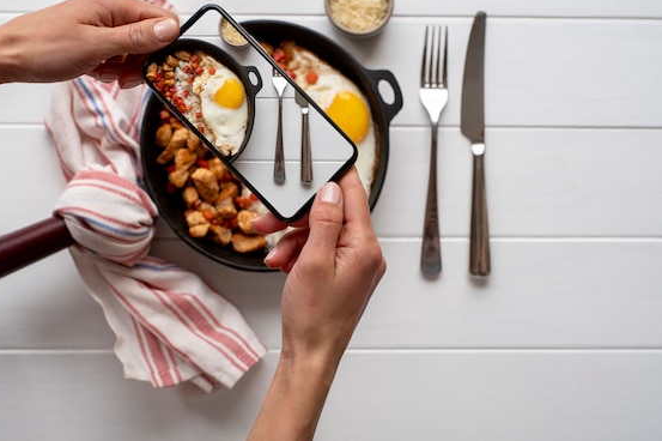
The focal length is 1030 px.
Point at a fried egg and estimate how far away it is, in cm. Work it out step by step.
Location: (338, 104)
Endpoints: (290, 43), (375, 171)
Span in pixels = sqrt((375 - 290)^2 + (171 - 43)^2) = 154 px
Actual span ≈ 12.6 cm
Depth = focal length * actual span / span in pixels = 1030 * 12.6 / 154 = 84.3 cm
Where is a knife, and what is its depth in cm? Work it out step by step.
Location: (478, 144)
Endpoints: (478, 12), (480, 273)
Span in pixels = sqrt((480 - 478)^2 + (273 - 12)^2) = 261 px
Actual span ≈ 22.0 cm
Depth = focal length * actual span / span in pixels = 1030 * 22.0 / 261 = 86.8 cm
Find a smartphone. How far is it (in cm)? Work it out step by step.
Location: (259, 115)
Endpoints: (182, 26), (319, 187)
Span in pixels = sqrt((319 - 182)^2 + (187 - 26)^2) = 211 px
Actual span ≈ 15.1 cm
Depth = focal length * actual span / span in pixels = 1030 * 15.1 / 211 = 73.7 cm
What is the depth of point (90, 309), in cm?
87.9
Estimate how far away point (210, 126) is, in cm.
74.3
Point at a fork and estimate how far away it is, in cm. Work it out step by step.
Location: (435, 109)
Endpoints: (430, 272), (435, 28)
Span in pixels = sqrt((435 - 430)^2 + (272 - 28)^2) = 244 px
Actual span ≈ 20.5 cm
Depth = focal length * actual span / span in pixels = 1030 * 20.5 / 244 = 86.5 cm
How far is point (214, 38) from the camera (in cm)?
73.9
